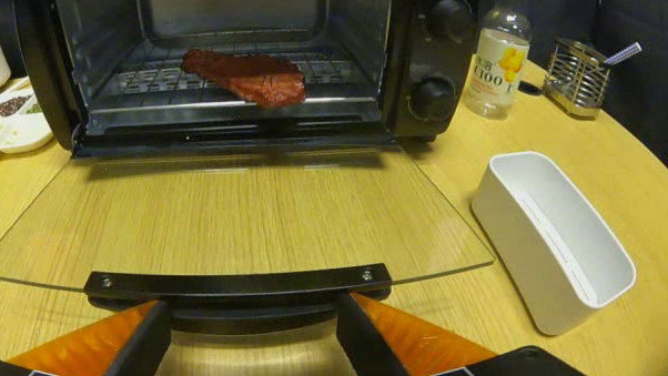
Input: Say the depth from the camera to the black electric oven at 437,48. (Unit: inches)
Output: Approx. 9.2 in
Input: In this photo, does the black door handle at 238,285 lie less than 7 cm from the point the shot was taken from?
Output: No
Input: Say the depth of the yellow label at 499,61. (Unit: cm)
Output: Approx. 32.4 cm
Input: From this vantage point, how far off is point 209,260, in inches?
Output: Approx. 8.0 in
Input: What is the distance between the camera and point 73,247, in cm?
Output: Approx. 18.7 cm
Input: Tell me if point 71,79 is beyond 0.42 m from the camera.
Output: No
